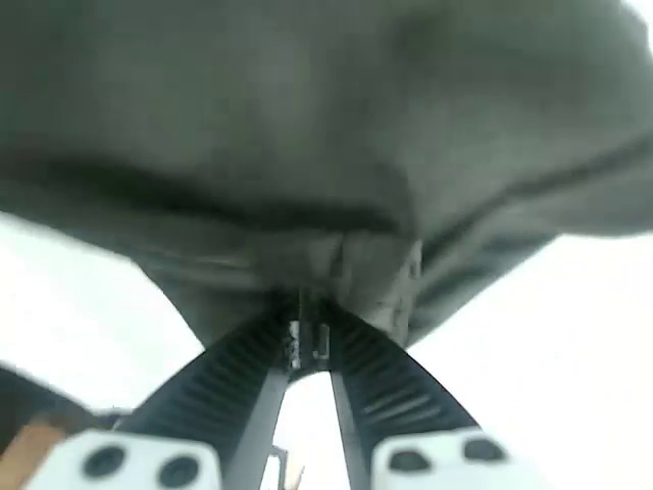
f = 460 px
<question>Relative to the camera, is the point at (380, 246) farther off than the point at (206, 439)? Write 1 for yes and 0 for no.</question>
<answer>1</answer>
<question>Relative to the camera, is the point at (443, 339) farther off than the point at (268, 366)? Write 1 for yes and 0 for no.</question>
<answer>1</answer>
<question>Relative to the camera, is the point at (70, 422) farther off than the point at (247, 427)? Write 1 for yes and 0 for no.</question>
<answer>1</answer>
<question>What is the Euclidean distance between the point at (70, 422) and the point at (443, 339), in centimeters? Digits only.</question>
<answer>19.8</answer>
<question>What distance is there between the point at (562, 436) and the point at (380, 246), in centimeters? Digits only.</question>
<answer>14.5</answer>
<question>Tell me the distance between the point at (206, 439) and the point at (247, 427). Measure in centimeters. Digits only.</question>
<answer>0.8</answer>
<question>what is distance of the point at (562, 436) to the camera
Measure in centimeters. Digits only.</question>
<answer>21.5</answer>
